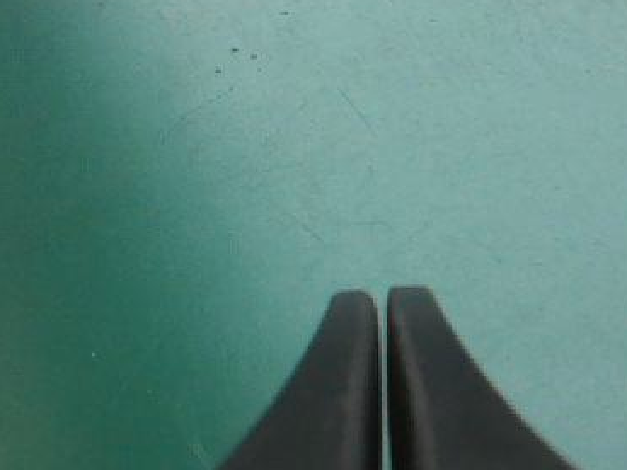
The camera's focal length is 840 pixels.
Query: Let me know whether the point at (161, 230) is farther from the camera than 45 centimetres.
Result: no
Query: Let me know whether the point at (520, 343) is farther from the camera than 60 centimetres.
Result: no
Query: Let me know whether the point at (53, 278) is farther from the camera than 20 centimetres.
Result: yes
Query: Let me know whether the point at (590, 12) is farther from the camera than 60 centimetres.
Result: no
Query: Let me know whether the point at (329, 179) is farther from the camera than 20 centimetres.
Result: yes
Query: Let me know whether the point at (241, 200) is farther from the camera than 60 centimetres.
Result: no
